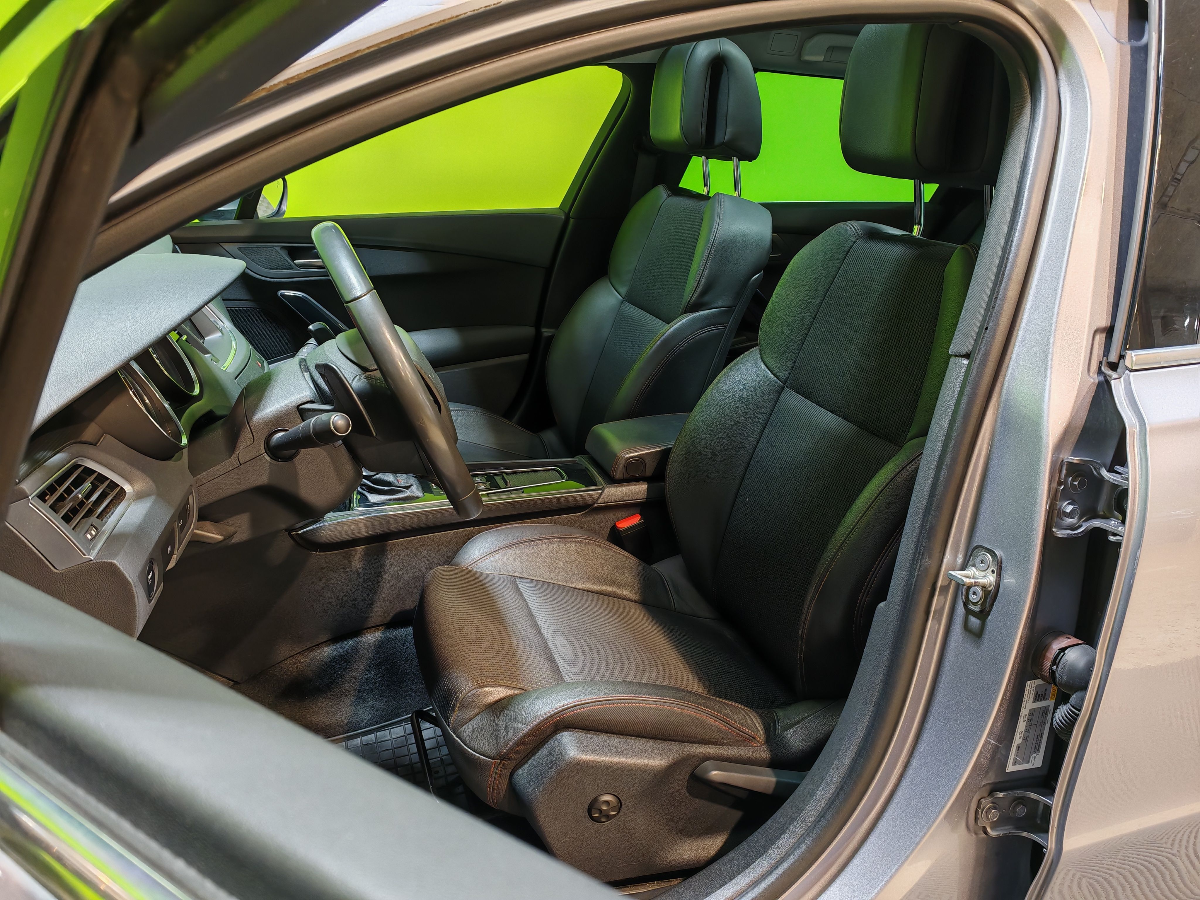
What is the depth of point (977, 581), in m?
0.89
